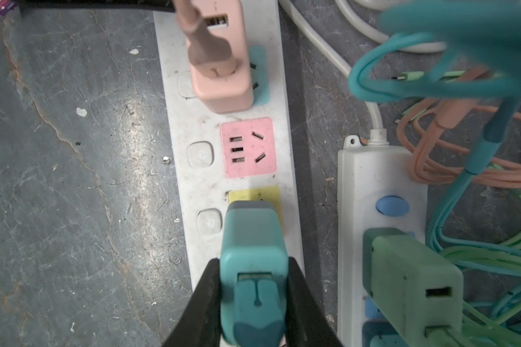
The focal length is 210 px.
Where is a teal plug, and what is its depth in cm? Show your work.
Pixel: (253, 255)
Endpoints: (220, 275), (287, 275)
Apparent span = 287 - 220 = 67 px
Real span ≈ 2.5 cm
Distance = focal length · real span / apparent span = 210 · 2.5 / 67 = 7.8 cm
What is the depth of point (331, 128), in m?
0.170
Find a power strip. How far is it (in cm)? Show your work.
Pixel: (227, 161)
Endpoints: (171, 135), (289, 120)
Apparent span = √((289 - 171)² + (135 - 120)²) = 119 px
Real span ≈ 7.7 cm
Distance = focal length · real span / apparent span = 210 · 7.7 / 119 = 13.6 cm
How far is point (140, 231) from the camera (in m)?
0.173
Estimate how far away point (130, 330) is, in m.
0.179
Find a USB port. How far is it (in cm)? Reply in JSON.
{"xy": [215, 22], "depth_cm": 9.4}
